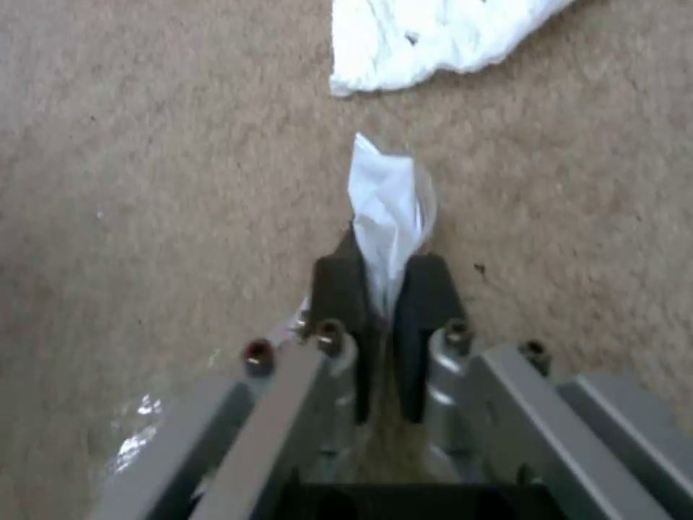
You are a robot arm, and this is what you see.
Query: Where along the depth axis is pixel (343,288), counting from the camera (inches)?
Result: 3.9 in
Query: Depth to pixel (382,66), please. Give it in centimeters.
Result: 15.0 cm
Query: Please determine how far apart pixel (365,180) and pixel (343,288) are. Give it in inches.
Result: 1.5 in
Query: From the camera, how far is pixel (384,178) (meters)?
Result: 0.123 m
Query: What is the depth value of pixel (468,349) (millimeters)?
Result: 85 mm
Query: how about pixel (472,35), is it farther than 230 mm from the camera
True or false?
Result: false
